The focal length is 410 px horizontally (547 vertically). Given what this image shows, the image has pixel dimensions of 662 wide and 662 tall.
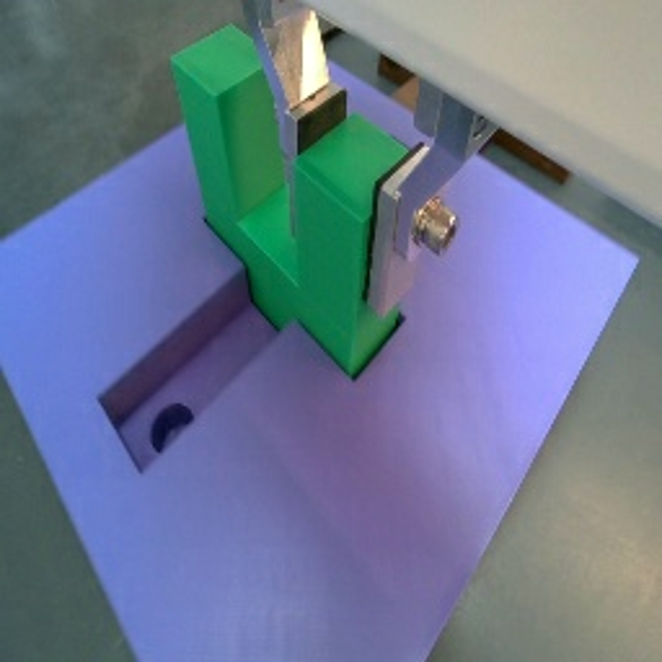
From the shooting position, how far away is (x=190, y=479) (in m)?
0.143

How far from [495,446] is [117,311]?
161 millimetres

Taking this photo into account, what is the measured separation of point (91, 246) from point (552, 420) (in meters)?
0.213

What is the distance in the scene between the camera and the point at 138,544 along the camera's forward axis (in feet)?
0.436

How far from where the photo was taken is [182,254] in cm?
19.4

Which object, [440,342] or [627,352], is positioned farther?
[627,352]

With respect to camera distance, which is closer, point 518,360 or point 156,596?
point 156,596

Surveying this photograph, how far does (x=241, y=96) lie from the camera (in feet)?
0.509

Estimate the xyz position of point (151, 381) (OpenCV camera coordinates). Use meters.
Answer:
(-0.076, 0.016, 0.178)

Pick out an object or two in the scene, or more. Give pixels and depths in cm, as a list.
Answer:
- purple-blue board (479, 453): 14.6 cm

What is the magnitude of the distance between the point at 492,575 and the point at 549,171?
232 mm

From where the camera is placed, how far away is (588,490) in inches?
7.57

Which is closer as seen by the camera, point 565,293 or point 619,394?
point 565,293

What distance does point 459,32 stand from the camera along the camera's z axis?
0.217 feet

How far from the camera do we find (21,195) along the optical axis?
0.273 metres

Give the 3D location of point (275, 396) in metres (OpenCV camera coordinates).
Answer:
(-0.019, 0.018, 0.158)

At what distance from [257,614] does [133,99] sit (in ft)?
0.979

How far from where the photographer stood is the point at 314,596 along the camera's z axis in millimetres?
125
